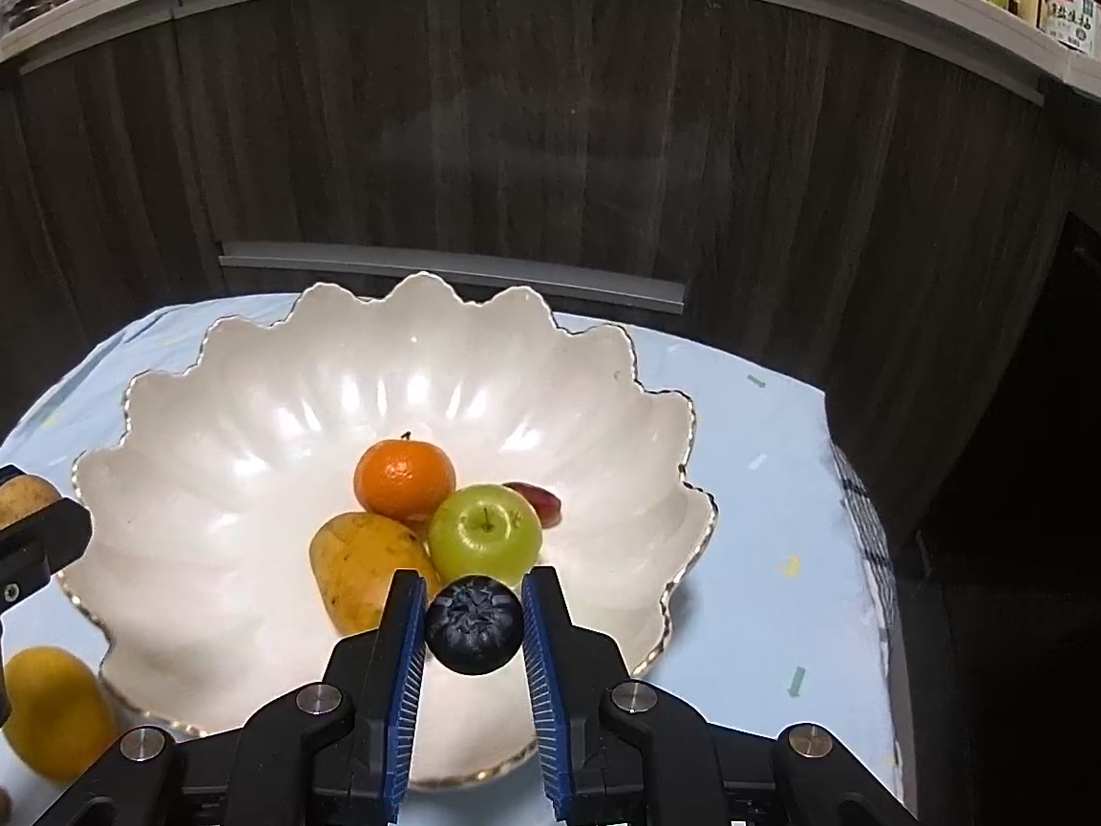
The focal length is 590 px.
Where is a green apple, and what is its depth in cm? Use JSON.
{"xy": [487, 530], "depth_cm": 23.2}
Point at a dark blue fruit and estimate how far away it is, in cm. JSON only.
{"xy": [476, 616], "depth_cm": 11.0}
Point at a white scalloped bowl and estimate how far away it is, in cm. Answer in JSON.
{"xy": [237, 452], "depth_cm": 31.2}
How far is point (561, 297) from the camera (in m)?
0.622
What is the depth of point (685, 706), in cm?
7.6
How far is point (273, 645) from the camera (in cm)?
23.7
